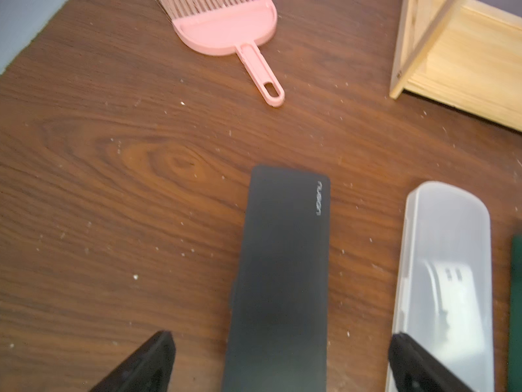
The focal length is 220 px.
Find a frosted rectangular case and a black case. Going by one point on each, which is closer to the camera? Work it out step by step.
Frosted rectangular case: at (442, 309), depth ≈ 17.9 cm
Black case: at (279, 300), depth ≈ 15.3 cm
Compare the depths: 15.3 < 17.9
Closer to the camera: black case
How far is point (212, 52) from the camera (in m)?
0.243
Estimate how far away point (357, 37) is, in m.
0.288
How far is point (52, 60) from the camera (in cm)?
21.5
